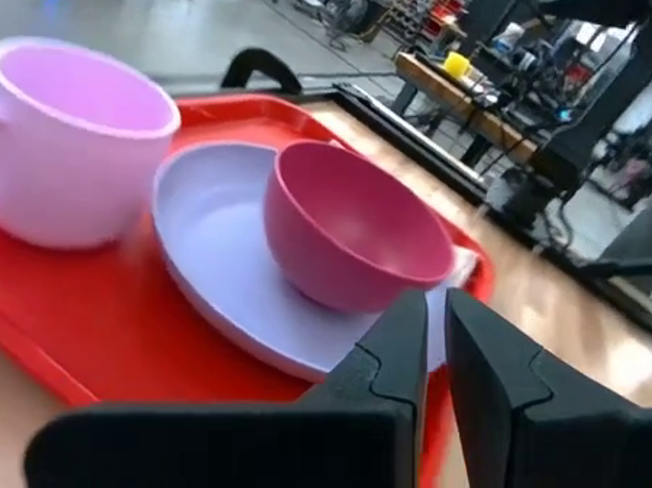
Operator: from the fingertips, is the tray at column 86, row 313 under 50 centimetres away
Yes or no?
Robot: yes
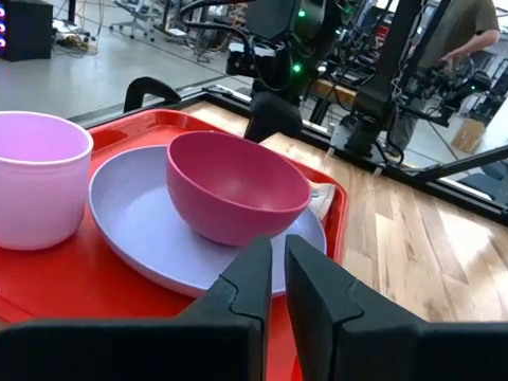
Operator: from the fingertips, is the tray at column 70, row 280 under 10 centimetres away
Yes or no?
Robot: no
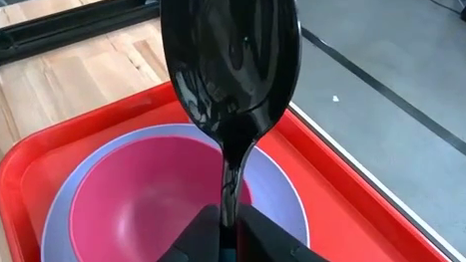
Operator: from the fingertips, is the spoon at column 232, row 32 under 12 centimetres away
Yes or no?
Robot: yes
